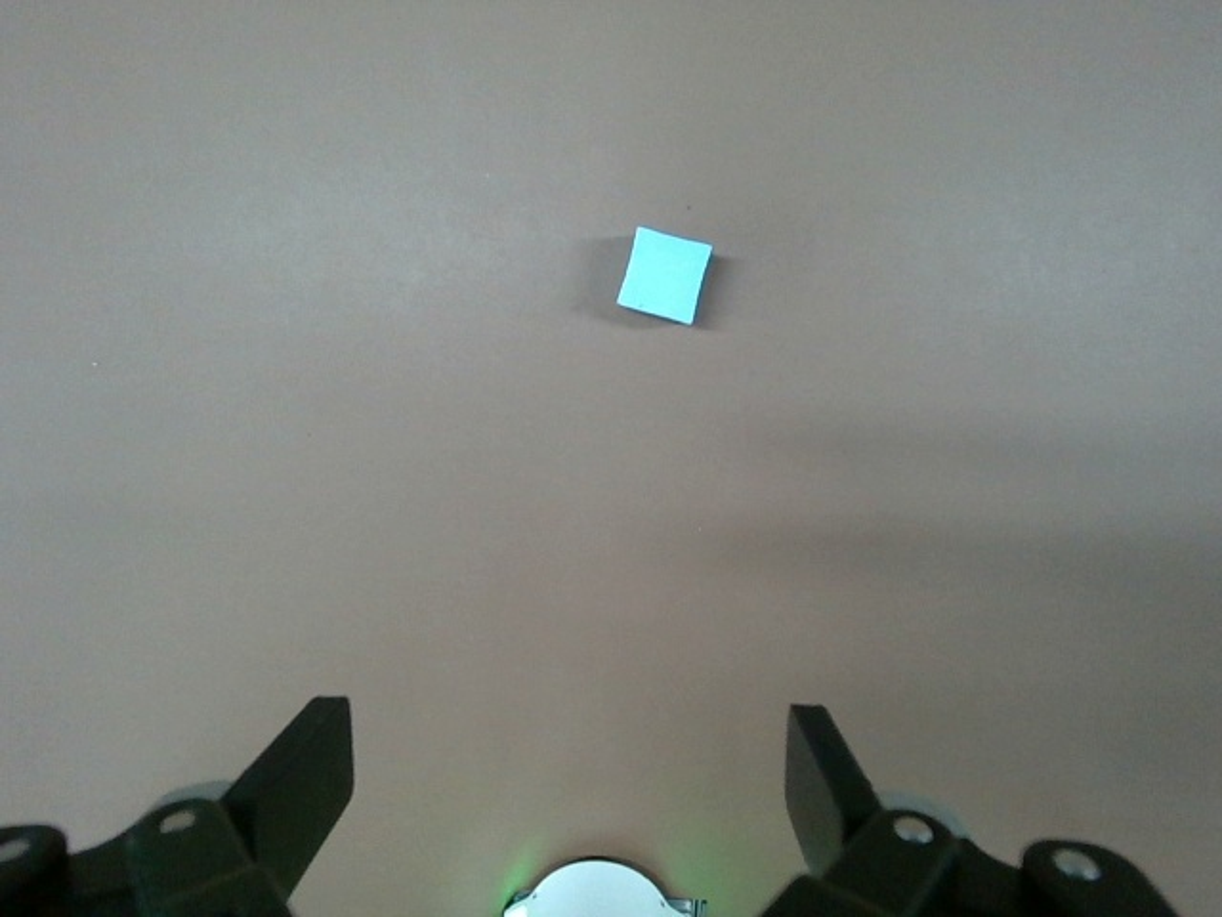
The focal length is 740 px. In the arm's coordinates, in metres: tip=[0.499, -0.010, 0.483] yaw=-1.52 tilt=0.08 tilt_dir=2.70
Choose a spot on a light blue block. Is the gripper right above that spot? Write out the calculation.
Light blue block: at (663, 277)
Going straight down, the gripper lands at: (625, 451)
Offset right in the image ≈ 0.033 m
Offset up in the image ≈ 0.140 m
Image right, in the arm's axes = (cos(yaw), sin(yaw)) = (cos(-1.52), sin(-1.52)) = (0.051, -0.999)
Image up, in the arm's axes = (-sin(yaw), cos(yaw)) = (0.999, 0.051)
Move = offset right * image right + offset up * image up = 0.033 * (0.051, -0.999) + 0.140 * (0.999, 0.051) = (0.142, -0.026) m
Goal = tip + move = (0.499, -0.010) + (0.142, -0.026) = (0.641, -0.036) m
Length of the move = sqrt(0.142^2 + (-0.026)^2) = 0.144 m
Lined up (within 0.02 m)? 0.144 >= 0.02, so no
